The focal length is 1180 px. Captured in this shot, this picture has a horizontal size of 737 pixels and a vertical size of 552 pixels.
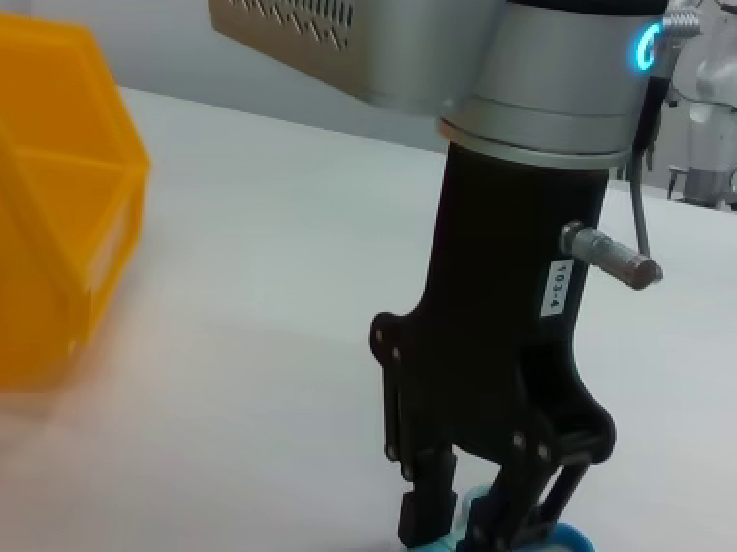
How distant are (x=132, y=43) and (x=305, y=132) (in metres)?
0.17

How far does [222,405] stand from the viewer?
481 millimetres

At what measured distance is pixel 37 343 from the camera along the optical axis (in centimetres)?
44.1

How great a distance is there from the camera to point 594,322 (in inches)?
24.22

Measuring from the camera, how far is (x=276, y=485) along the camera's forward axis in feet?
1.44

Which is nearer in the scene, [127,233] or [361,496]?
[361,496]

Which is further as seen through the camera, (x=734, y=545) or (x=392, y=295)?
(x=392, y=295)

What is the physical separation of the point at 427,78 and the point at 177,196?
1.372 feet

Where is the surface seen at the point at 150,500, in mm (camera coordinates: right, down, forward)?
(-77, 80, 416)

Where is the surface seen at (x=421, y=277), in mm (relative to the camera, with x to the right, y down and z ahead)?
(28, 1, 627)

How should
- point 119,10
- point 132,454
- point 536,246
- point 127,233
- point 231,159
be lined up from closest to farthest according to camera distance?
point 536,246 < point 132,454 < point 127,233 < point 231,159 < point 119,10

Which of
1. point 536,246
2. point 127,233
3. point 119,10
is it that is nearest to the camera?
point 536,246

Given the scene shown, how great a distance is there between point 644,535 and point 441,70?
245 mm

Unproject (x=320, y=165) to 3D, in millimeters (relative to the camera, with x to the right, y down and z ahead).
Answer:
(-30, -72, 760)

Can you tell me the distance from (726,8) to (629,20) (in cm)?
167.2

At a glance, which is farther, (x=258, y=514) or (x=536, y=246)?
(x=258, y=514)

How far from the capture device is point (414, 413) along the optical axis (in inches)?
14.75

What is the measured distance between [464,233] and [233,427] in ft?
0.58

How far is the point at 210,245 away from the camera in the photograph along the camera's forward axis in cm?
62.0

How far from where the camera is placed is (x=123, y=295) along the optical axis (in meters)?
0.55

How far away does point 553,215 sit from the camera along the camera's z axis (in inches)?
12.53

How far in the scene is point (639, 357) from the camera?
23.19 inches

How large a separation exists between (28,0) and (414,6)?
2.209 ft
